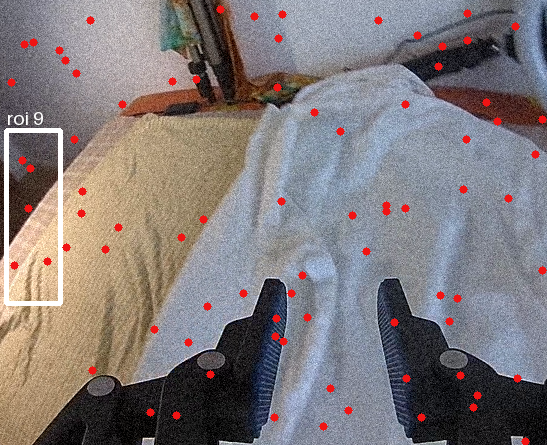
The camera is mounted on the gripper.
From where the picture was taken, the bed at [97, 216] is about 484 millimetres away.
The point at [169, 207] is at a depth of 437 millimetres.
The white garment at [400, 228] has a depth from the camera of 309 millimetres.
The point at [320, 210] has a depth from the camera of 350 millimetres.
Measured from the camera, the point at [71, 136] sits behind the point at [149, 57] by 430 millimetres.
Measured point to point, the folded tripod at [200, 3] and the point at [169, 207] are 273 millimetres apart.
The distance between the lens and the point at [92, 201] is 512 millimetres.
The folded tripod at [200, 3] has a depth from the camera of 436 millimetres.
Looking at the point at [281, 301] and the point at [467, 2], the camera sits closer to the point at [281, 301].
